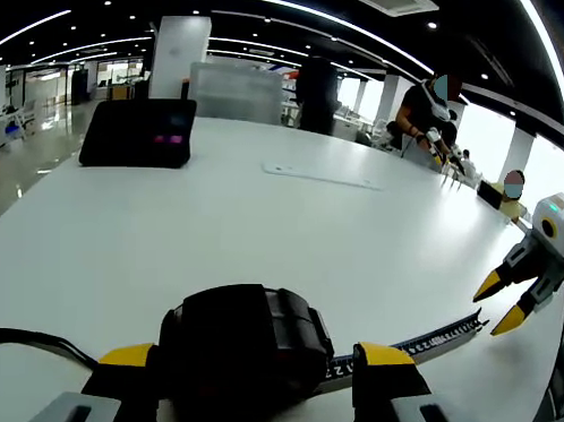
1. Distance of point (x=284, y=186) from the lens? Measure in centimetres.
Approximately 44.1 centimetres.
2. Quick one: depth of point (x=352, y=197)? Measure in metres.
Approximately 0.475 metres.
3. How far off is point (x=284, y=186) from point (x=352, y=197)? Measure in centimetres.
Approximately 14.4 centimetres.
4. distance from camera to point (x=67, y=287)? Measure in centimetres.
Approximately 14.7 centimetres.
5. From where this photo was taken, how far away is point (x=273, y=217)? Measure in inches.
Approximately 13.0 inches.
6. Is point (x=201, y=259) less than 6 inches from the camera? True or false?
False.
